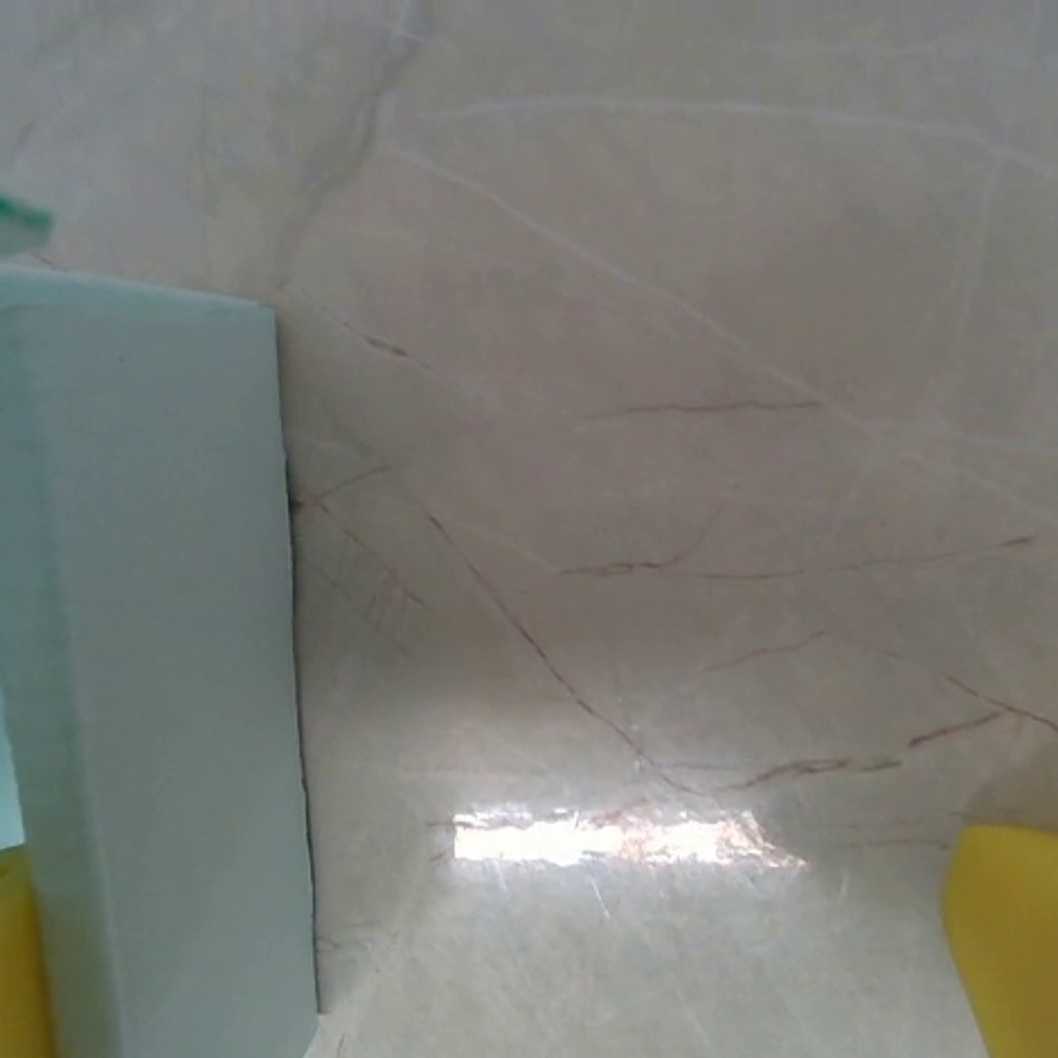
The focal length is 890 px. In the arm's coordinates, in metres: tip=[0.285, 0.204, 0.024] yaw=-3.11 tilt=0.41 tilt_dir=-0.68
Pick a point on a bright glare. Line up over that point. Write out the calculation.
Bright glare: at (595, 840)
Where the gripper would land: (568, 810)
Offset right in the image ≈ 0.004 m
Offset up in the image ≈ -0.003 m
Image right, in the arm's axes = (cos(yaw), sin(yaw)) = (cos(-3.11), sin(-3.11)) = (-1.000, -0.032)
Image up, in the arm's axes = (-sin(yaw), cos(yaw)) = (0.032, -1.000)
Move = offset right × image right + offset up × image up = 0.004 × (-1.000, -0.032) + (-0.003) × (0.032, -1.000) = (-0.004, 0.003) m
Target = tip + move = (0.285, 0.204) + (-0.004, 0.003) = (0.281, 0.207) m
Length of the move = √((-0.004)² + 0.003²) = 0.005 m
Lined up already (within 0.02 m)? 0.005 < 0.02, so yes
